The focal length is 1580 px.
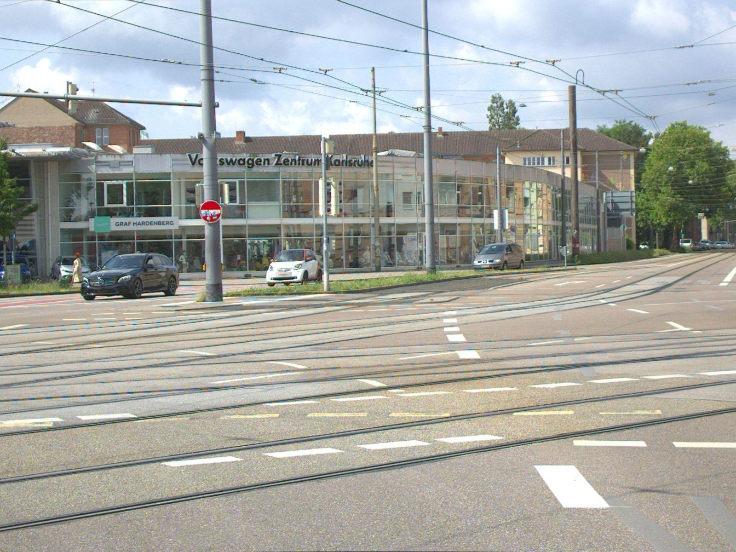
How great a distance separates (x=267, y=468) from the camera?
398 inches

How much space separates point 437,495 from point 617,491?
3.51 ft

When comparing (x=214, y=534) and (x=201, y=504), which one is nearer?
(x=214, y=534)

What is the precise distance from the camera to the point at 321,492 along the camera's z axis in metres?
9.07

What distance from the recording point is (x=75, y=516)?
27.7 ft

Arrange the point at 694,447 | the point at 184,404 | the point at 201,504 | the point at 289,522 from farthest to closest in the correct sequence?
the point at 184,404
the point at 694,447
the point at 201,504
the point at 289,522

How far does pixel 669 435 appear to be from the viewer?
454 inches

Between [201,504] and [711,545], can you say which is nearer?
[711,545]

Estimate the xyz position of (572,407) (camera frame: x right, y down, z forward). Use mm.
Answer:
(1769, 1137, 13671)

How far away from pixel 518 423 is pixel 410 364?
654 cm

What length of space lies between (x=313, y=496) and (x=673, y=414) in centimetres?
469

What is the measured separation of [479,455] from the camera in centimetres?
1071

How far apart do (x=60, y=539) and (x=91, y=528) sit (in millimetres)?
359

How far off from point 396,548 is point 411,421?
528 cm

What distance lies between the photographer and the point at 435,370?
17.7m

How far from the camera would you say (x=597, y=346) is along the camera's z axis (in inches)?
833

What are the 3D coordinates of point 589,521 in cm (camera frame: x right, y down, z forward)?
(118, 130, 839)

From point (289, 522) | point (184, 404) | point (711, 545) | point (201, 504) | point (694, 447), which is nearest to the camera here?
point (711, 545)

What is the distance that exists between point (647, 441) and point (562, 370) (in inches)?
243

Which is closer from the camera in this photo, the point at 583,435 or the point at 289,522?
the point at 289,522

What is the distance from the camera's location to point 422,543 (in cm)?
768

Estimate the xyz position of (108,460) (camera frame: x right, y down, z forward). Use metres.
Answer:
(-1.76, 1.24, 10.69)

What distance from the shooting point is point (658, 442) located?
11.3 m
